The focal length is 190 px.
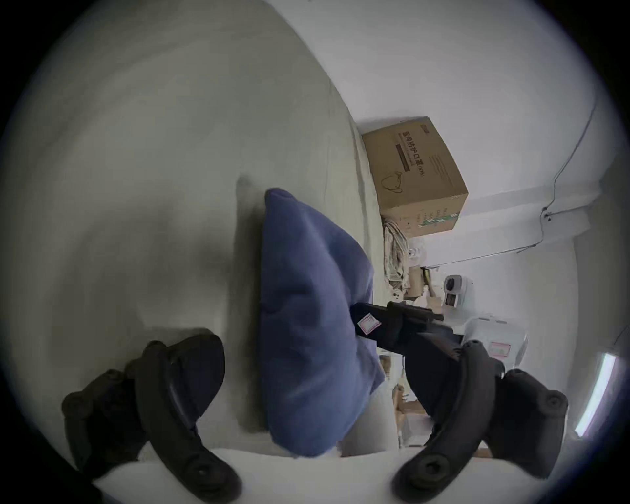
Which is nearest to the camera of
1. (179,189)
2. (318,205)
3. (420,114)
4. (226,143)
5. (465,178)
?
(179,189)

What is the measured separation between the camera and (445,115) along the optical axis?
0.789m

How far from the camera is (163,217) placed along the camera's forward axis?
7.4 centimetres

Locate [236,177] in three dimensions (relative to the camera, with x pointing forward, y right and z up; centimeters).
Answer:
(12.0, -5.7, 5.4)

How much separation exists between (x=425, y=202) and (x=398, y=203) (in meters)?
0.140

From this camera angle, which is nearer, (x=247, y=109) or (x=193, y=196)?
(x=193, y=196)

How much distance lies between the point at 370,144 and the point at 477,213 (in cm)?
198.3

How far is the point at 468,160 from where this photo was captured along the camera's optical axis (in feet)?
3.633

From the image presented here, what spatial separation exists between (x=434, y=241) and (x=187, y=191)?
329.1 centimetres

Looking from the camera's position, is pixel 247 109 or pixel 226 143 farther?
pixel 247 109

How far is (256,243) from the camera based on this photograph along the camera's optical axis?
0.436ft

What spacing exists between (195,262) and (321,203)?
18.5cm

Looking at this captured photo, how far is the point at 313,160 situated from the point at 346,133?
41.3 cm

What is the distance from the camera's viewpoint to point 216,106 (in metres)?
0.102

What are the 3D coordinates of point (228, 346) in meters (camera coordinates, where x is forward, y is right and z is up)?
(0.098, -0.053, -0.058)

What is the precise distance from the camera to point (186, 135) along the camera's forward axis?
0.272ft

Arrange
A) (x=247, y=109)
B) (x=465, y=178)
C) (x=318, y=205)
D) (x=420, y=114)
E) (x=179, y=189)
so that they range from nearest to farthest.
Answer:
(x=179, y=189) → (x=247, y=109) → (x=318, y=205) → (x=420, y=114) → (x=465, y=178)

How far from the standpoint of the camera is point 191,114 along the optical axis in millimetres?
84

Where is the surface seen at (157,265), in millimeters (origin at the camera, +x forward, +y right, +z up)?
(69, -76, -6)

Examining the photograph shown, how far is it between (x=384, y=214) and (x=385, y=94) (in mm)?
708

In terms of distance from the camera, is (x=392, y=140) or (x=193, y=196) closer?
(x=193, y=196)

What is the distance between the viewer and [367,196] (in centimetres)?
61.1

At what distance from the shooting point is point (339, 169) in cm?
35.6
